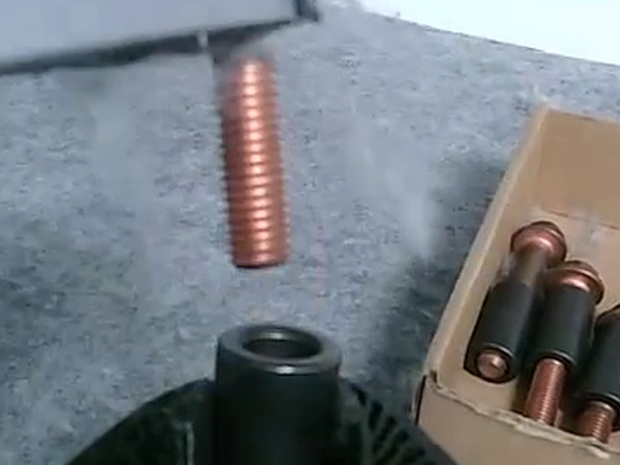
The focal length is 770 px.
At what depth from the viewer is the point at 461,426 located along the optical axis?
0.197 metres

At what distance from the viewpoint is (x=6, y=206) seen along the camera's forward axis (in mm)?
319

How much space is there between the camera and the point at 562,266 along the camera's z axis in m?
0.274

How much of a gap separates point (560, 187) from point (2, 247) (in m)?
0.223

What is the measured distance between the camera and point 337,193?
343 millimetres

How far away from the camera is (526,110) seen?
1.342 feet

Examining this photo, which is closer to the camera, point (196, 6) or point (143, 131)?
point (196, 6)

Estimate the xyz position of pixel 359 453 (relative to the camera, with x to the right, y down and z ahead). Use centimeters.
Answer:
(0.7, 3.1, 10.7)

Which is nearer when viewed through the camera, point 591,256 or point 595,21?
point 591,256

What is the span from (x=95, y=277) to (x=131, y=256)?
17 mm

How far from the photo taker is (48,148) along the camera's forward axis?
35.4cm

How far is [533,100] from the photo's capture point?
41.7cm

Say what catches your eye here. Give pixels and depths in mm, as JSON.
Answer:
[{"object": "black sleeve", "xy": [270, 441], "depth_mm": 110}]

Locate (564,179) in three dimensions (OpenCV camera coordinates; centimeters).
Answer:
(10.3, -2.2, 31.5)

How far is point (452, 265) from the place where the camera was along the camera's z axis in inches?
12.25

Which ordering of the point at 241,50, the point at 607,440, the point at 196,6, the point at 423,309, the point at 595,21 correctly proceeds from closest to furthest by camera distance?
the point at 196,6 < the point at 241,50 < the point at 607,440 < the point at 423,309 < the point at 595,21

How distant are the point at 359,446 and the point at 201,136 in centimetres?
27.9

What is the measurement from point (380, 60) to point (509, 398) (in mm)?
247
